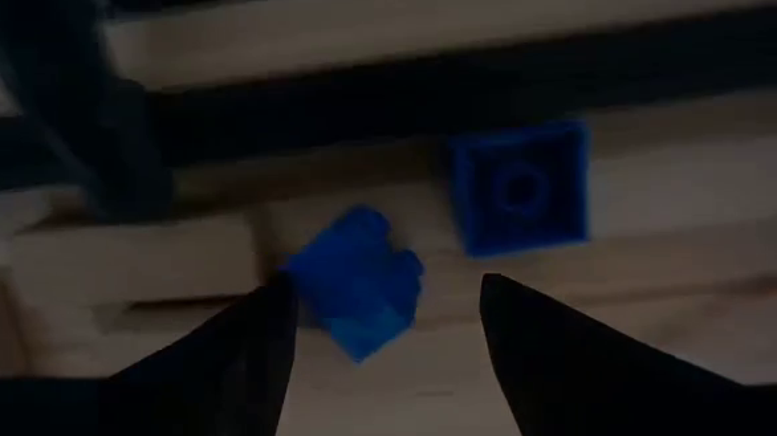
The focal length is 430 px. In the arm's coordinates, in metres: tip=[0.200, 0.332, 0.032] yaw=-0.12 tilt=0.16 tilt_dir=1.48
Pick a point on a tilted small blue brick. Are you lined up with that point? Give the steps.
Tilted small blue brick: at (356, 282)
Going straight down, the gripper lands at: (395, 296)
Gap right in the picture ≈ -0.011 m
Gap up in the picture ≈ 0.004 m
Picture right, in the arm's axes = (cos(yaw), sin(yaw)) = (cos(-0.12), sin(-0.12)) = (0.993, -0.120)
Picture up, in the arm's axes = (-sin(yaw), cos(yaw)) = (0.120, 0.993)
Move = gap right × picture right + gap up × picture up = -0.011 × (0.993, -0.120) + 0.004 × (0.120, 0.993) = (-0.010, 0.005) m
New position = tip + move = (0.200, 0.332) + (-0.010, 0.005) = (0.190, 0.337) m
Distance to move = √((-0.010)² + 0.005²) = 0.011 m
Lined up (within 0.02 m)? 0.011 < 0.02, so yes
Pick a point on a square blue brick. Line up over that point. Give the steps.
Square blue brick: at (519, 188)
Going straight down, the gripper lands at: (395, 296)
Gap right in the picture ≈ 0.032 m
Gap up in the picture ≈ 0.026 m
Picture right, in the arm's axes = (cos(yaw), sin(yaw)) = (cos(-0.12), sin(-0.12)) = (0.993, -0.120)
Picture up, in the arm's axes = (-sin(yaw), cos(yaw)) = (0.120, 0.993)
Move = gap right × picture right + gap up × picture up = 0.032 × (0.993, -0.120) + 0.026 × (0.120, 0.993) = (0.035, 0.022) m
New position = tip + move = (0.200, 0.332) + (0.035, 0.022) = (0.235, 0.354) m
Distance to move = √(0.035² + 0.022²) = 0.041 m
Already lined up (within 0.02 m)? 0.041 ≥ 0.02, so no
